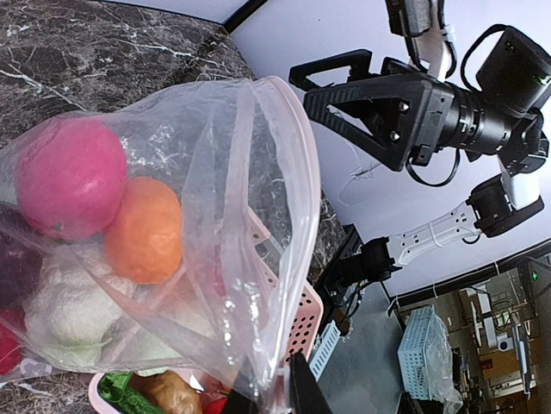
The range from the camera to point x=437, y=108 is 158 mm.
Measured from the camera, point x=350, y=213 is 847 mm away.
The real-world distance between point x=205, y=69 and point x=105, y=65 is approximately 253 mm.
